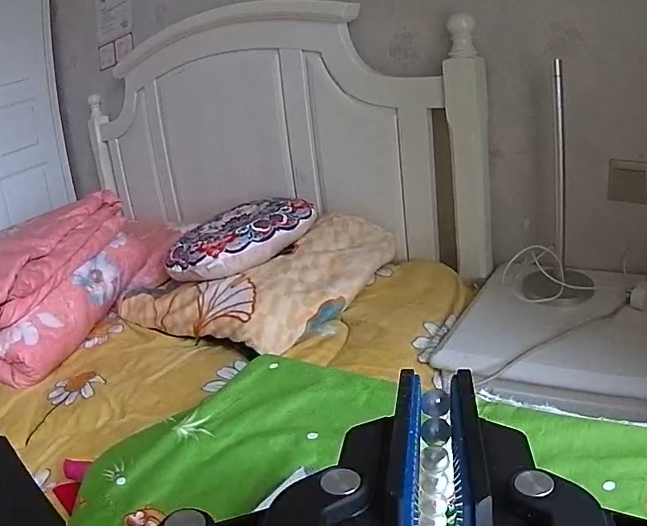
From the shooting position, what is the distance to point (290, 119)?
1.24 m

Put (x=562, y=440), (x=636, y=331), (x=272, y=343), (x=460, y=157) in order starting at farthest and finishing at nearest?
(x=460, y=157) → (x=272, y=343) → (x=636, y=331) → (x=562, y=440)

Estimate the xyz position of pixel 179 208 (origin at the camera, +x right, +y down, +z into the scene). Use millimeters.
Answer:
(-502, -182, 1649)

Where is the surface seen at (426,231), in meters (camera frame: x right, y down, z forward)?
(0.239, -0.074, 1.137)

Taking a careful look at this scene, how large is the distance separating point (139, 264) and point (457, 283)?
0.83 meters

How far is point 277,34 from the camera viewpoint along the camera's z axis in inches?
45.87

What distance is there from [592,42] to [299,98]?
70.8 cm

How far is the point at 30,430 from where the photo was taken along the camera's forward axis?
2.668 ft

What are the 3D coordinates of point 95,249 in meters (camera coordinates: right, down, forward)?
(-0.594, -0.034, 1.182)

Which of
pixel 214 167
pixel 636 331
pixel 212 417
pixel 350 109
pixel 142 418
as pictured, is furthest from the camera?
pixel 214 167

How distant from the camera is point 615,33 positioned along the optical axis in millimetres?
759

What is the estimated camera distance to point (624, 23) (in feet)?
2.43

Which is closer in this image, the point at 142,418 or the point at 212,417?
the point at 212,417

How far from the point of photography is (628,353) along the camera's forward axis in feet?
2.22

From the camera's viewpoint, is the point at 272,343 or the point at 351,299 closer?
the point at 272,343

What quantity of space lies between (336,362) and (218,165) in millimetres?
829

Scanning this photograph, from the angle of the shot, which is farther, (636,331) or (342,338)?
(342,338)

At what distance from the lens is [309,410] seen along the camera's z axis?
500 mm

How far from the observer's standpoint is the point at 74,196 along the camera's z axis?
7.219 ft

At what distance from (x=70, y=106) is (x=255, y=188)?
4.126 feet

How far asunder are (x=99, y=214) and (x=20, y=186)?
3.684 feet

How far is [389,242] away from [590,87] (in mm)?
575

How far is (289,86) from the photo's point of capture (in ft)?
3.96
